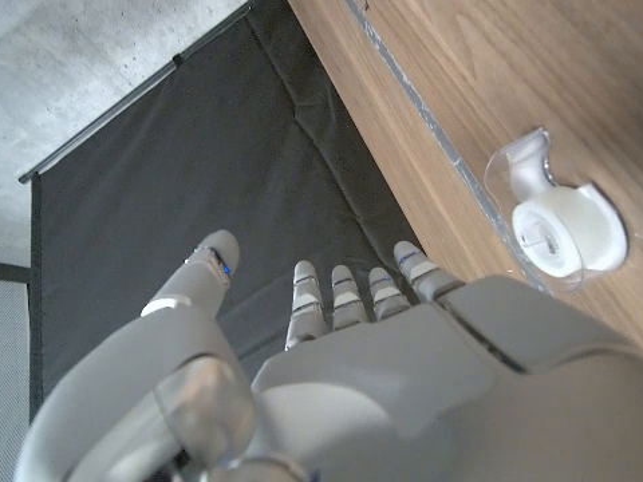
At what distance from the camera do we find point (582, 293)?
0.193 meters

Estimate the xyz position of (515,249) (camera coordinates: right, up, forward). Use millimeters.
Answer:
(153, -7, 244)

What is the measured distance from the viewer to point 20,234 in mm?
1042

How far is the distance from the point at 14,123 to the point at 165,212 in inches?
22.59

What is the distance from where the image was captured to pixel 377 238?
532 millimetres

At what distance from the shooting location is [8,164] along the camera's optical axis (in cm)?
86.1

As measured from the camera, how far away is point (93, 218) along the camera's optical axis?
71.8 centimetres

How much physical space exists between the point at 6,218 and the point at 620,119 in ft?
4.860

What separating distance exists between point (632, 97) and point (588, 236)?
63 mm

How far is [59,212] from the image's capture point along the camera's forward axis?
0.760 metres

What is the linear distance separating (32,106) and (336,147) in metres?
0.854

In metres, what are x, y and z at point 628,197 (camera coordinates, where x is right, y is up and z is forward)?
(0.135, 0.017, 0.139)

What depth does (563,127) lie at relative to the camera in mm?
155

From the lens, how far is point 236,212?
61.5cm

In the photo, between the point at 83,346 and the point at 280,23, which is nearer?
the point at 83,346

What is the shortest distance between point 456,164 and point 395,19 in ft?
0.426

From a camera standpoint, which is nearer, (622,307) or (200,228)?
(622,307)

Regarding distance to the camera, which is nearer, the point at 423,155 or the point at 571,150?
the point at 571,150

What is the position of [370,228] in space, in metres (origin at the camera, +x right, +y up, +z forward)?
(0.086, 0.020, 0.541)

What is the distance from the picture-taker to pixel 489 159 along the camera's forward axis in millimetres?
227

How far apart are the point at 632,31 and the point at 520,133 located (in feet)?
0.243

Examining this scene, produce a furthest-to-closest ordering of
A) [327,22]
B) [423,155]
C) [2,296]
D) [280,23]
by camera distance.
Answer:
1. [2,296]
2. [280,23]
3. [327,22]
4. [423,155]

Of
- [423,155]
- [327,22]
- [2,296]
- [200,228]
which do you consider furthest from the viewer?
[2,296]
